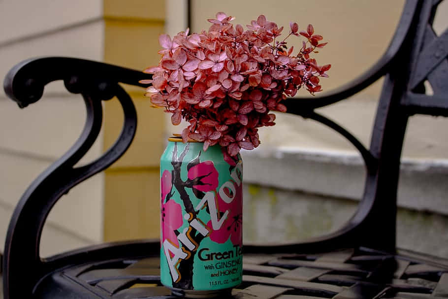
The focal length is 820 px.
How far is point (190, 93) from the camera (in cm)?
64.5
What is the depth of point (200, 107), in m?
0.65
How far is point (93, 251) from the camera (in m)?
0.85
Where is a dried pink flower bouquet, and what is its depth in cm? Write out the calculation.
Pixel: (232, 79)
Edges: (150, 99), (325, 43)
Size in pixels = sqrt((325 - 150)^2 + (99 - 43)^2) = 184 px
True size ≈ 14.5 cm
Distance = focal length * true size / size in pixels = 820 * 14.5 / 184 = 64.6 cm
